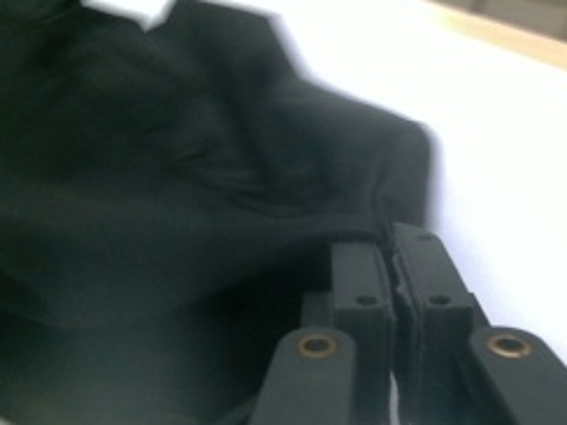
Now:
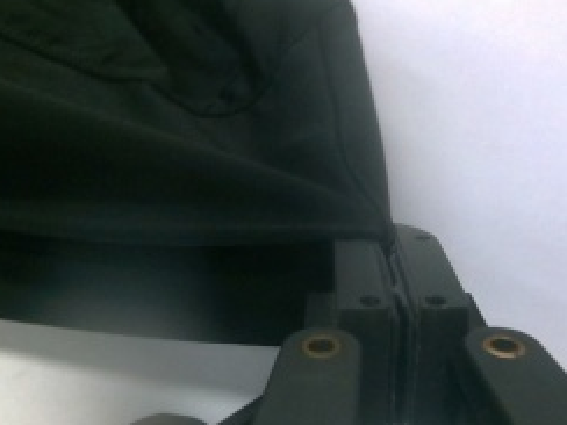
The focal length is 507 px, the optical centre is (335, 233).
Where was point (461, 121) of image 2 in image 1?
[545, 264]
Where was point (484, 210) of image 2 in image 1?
out of view
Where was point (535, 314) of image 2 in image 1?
out of view
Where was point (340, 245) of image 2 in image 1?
on the gripper
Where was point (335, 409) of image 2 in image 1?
on the gripper
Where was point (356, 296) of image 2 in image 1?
on the gripper
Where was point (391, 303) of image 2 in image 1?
on the gripper
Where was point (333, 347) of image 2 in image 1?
on the gripper
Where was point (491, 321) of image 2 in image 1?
out of view
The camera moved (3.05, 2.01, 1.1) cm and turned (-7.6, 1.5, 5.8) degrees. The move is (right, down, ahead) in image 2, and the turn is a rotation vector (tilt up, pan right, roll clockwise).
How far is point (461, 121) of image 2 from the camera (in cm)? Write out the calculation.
Match in image 1: (545, 264)
Lens distortion: small
With the camera's turn undone = (545, 264) rotated by (7.6, -1.5, -5.8) degrees = (529, 176)
Shift in x = 529 − 461 = 68 px
Pixels from centre = 529 − 335 = 194 px
Depth = (focal length × move right − pixels from centre × move ahead) / shift = (507 × 3.05 − 194 × 1.1) / 68 = (1546.35 − 213.4) / 68 = 1332.95 / 68 = 19.6 cm
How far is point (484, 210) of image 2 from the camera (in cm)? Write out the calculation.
Match in image 1: out of view, so can't triangulate
Depth by eye ≈ 16.5 cm
